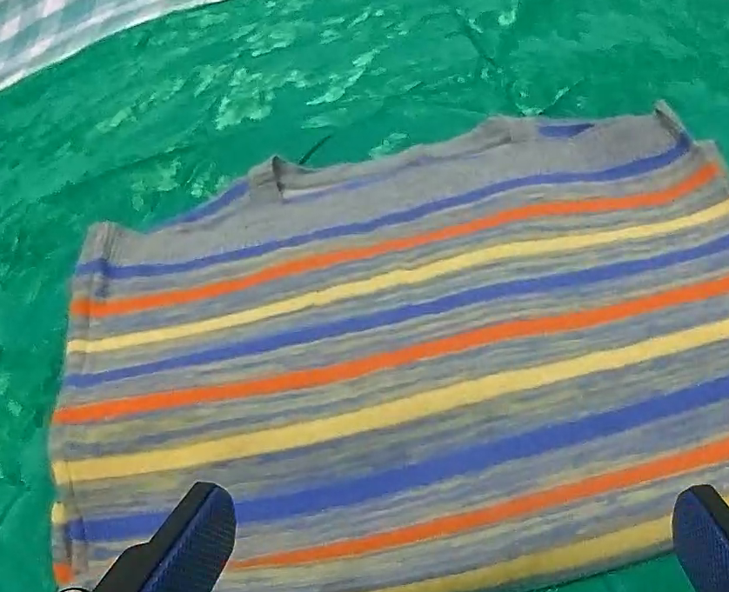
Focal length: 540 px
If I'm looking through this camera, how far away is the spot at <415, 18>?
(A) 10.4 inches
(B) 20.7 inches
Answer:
(B) 20.7 inches
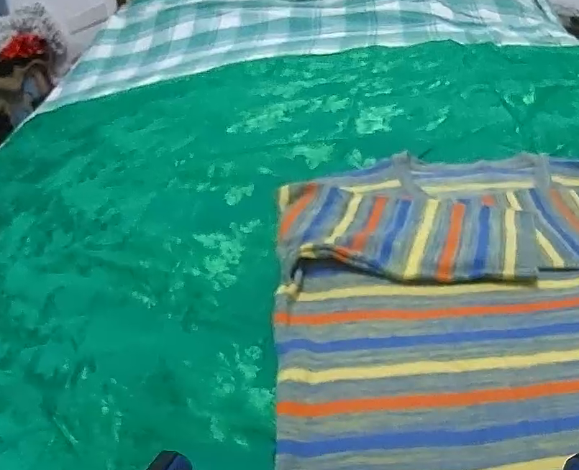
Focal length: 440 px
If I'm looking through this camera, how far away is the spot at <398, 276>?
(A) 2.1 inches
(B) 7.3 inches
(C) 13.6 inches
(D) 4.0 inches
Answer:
(C) 13.6 inches
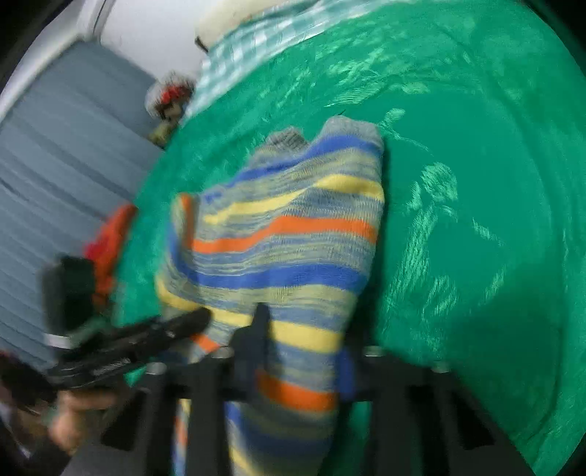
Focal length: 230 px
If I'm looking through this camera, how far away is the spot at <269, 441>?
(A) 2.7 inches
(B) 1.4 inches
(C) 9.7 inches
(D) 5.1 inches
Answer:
(A) 2.7 inches
